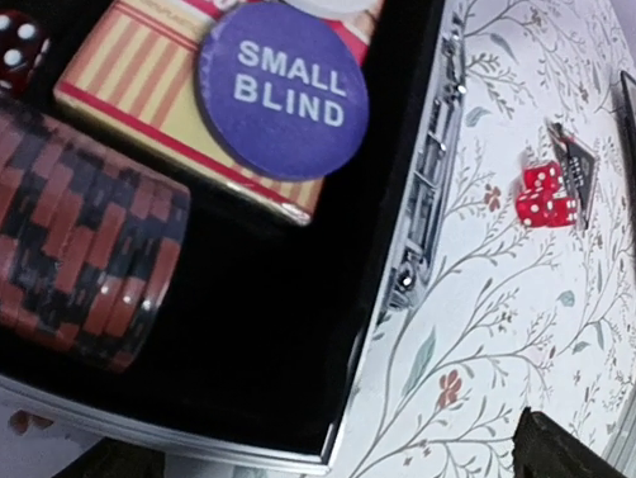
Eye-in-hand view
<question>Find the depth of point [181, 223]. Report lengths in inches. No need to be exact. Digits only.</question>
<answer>3</answer>
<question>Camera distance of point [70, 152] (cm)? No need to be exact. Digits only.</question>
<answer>6</answer>
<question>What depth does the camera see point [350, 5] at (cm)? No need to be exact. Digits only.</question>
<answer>11</answer>
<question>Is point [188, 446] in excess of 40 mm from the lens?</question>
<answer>Yes.</answer>
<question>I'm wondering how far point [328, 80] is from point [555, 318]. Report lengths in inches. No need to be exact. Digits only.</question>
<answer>8</answer>
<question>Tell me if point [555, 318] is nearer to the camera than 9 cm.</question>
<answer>No.</answer>
